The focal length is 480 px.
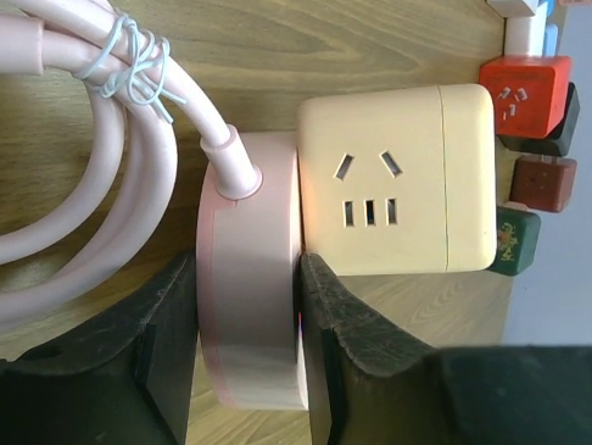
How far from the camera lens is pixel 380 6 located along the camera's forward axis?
269 mm

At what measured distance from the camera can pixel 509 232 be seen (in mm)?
449

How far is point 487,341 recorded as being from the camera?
0.679m

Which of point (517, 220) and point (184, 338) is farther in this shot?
point (517, 220)

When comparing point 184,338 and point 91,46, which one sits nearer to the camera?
point 91,46

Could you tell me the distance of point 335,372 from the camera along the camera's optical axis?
69 mm

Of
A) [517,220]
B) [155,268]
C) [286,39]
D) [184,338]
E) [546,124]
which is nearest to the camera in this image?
[184,338]

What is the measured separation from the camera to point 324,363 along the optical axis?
8.1 centimetres

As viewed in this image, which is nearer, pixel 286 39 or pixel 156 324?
pixel 156 324

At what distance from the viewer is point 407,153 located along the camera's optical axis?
0.144 m

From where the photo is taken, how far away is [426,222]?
0.478ft

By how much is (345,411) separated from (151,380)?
0.040 meters

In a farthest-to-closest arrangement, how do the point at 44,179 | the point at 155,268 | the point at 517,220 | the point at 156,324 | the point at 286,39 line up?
1. the point at 517,220
2. the point at 286,39
3. the point at 155,268
4. the point at 44,179
5. the point at 156,324

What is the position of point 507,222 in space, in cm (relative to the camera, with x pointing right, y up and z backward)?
(19.5, 0.0, -45.1)

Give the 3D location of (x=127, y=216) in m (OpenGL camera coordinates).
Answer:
(-0.045, 0.002, -0.125)

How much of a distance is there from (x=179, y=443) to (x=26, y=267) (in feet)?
0.244

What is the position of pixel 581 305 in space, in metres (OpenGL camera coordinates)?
(0.407, -0.118, -0.702)

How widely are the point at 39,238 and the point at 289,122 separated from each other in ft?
0.439

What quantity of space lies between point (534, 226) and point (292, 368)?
394mm

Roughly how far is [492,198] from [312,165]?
0.183 ft

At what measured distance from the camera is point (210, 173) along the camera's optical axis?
14.1 centimetres

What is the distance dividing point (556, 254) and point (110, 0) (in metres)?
0.718

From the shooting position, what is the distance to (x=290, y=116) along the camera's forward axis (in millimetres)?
228
